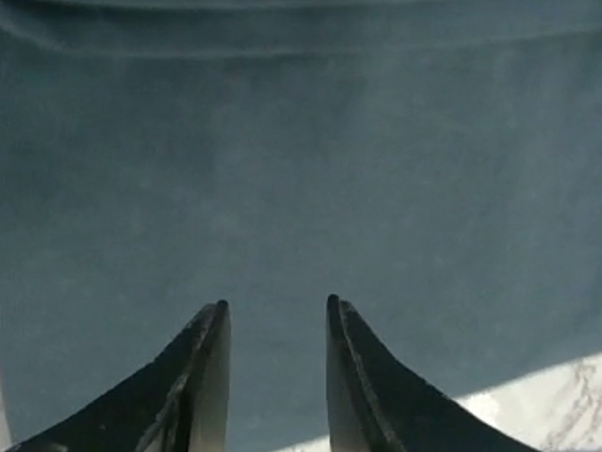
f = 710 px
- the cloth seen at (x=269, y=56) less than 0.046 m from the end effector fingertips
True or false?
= False.
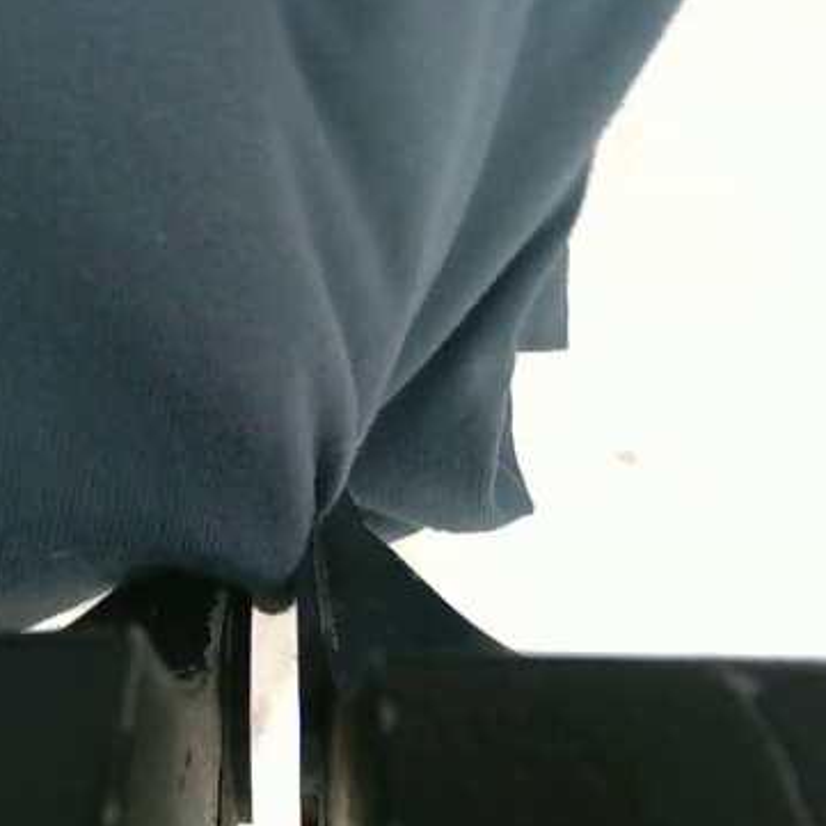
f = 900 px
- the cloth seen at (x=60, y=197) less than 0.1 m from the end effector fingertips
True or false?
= True.
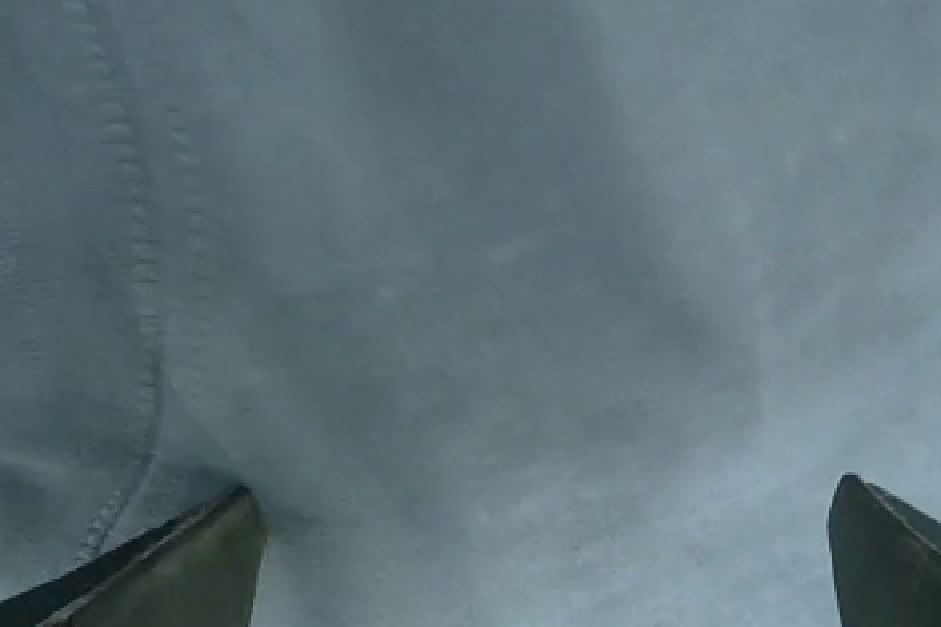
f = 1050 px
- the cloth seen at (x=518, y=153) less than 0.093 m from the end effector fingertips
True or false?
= True.
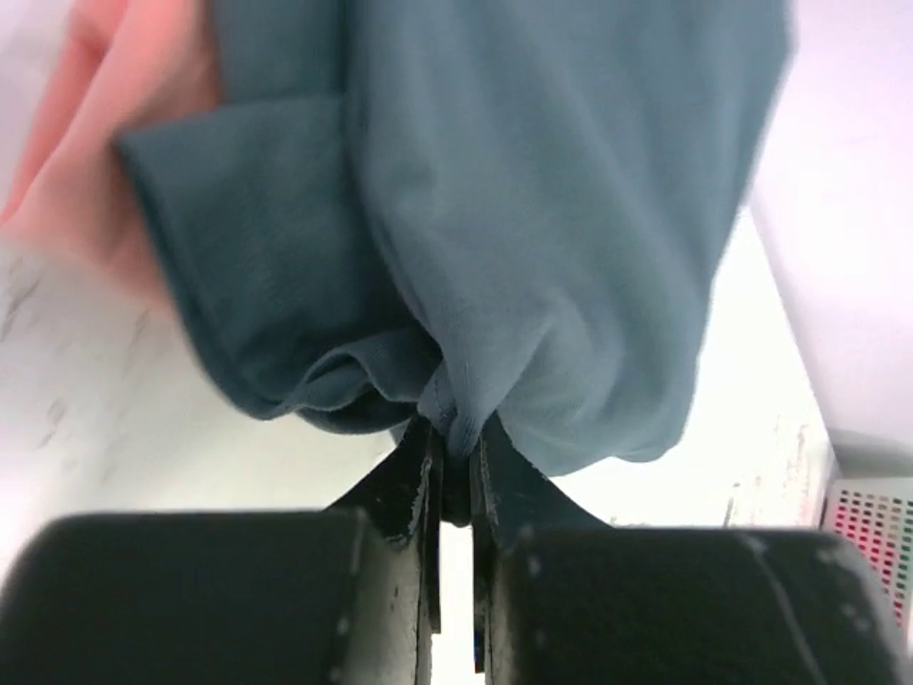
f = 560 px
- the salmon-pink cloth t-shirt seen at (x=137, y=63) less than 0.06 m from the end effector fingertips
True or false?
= False.
